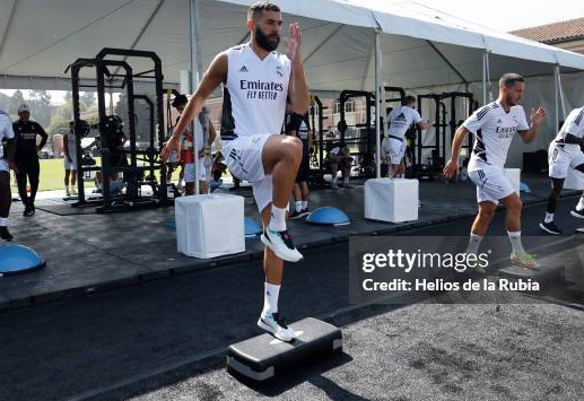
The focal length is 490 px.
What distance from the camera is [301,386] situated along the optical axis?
2.62m

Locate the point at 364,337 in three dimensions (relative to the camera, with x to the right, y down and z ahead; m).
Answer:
(0.48, 0.91, 3.26)

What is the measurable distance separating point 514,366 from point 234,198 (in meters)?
3.67

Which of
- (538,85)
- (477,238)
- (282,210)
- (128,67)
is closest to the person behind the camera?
(282,210)

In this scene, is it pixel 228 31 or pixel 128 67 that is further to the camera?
pixel 228 31

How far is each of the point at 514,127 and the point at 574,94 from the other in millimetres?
13040

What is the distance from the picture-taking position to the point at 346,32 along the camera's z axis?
12.1m

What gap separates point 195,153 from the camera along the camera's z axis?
5810 millimetres

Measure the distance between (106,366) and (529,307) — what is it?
3065mm

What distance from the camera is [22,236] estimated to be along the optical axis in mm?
6819

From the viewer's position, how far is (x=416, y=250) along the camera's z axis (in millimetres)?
5924

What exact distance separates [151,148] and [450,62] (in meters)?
10.1

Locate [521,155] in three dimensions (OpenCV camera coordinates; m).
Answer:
(8.12, -1.60, 17.32)

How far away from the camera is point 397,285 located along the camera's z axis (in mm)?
4484

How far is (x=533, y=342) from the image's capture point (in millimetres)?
3127

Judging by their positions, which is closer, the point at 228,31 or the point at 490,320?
the point at 490,320

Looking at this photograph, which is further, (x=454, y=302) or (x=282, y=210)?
(x=454, y=302)

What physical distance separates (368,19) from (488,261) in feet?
13.1

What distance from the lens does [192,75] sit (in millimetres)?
5547

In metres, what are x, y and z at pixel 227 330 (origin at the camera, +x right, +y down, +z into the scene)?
(-0.46, 0.92, 3.46)

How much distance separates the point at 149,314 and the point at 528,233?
5281 millimetres

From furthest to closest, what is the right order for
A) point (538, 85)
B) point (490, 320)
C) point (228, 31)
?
point (538, 85) → point (228, 31) → point (490, 320)

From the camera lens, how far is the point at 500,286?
4.31 meters
